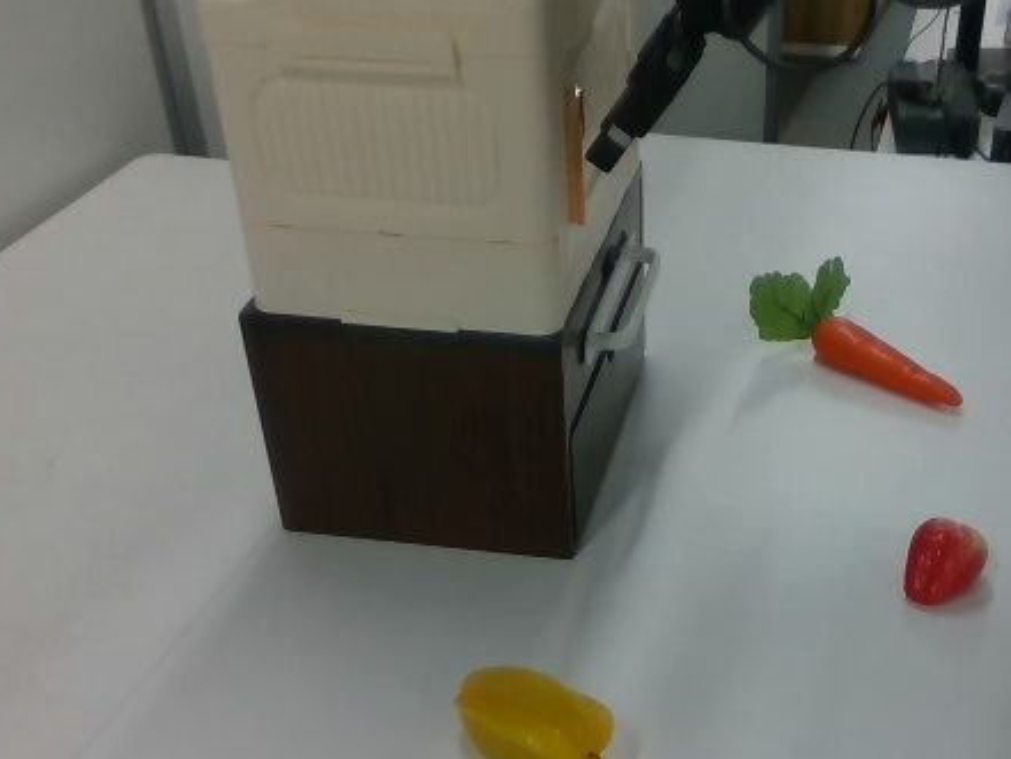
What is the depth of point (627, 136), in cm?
98.0
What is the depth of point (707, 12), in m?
0.926
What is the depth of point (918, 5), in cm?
82.1
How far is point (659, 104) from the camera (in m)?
0.940
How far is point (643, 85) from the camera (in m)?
0.934
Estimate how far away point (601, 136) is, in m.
0.991
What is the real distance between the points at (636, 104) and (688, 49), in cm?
10.4
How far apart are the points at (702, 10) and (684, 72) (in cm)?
4.4
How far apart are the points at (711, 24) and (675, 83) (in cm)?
4.8
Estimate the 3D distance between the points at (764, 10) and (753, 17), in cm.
0.9
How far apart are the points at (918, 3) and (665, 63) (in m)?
0.175
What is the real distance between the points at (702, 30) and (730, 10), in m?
0.022
